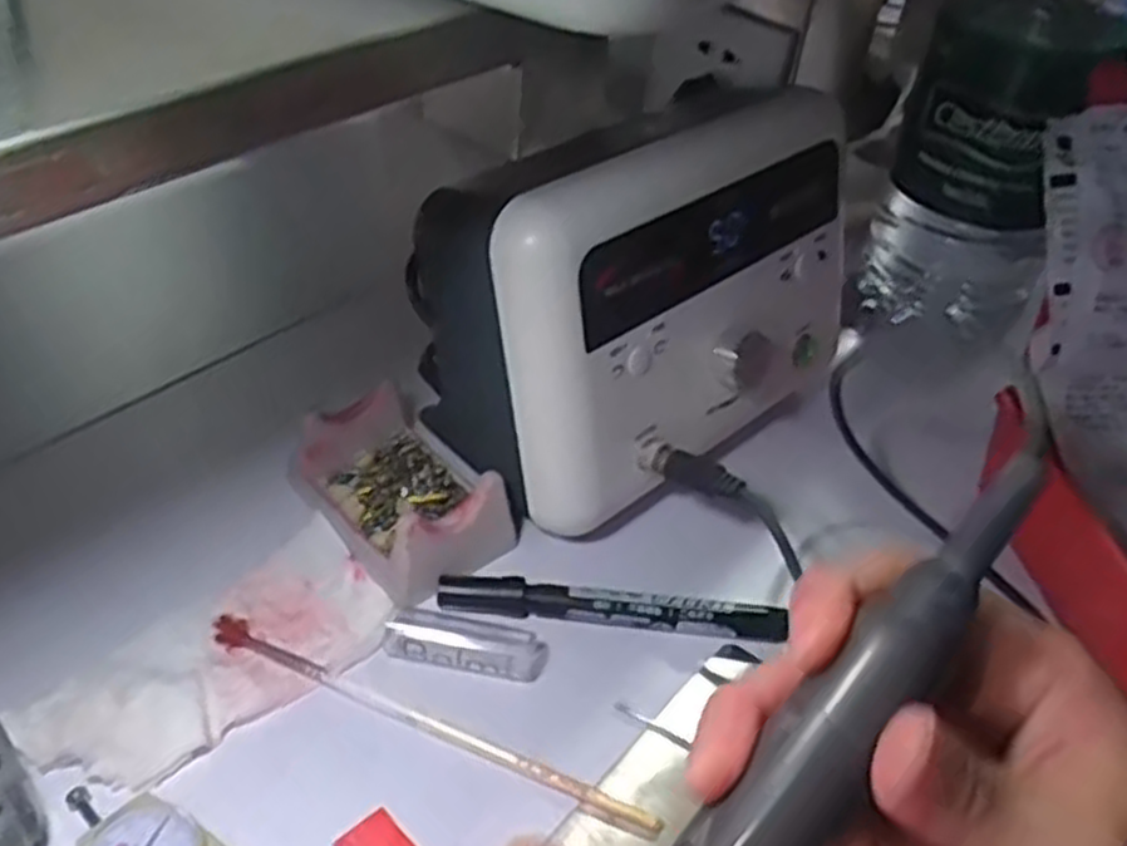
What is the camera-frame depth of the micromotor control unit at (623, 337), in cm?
48.3
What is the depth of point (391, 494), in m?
0.42
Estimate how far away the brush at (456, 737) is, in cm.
37.2
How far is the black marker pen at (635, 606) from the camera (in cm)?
41.2
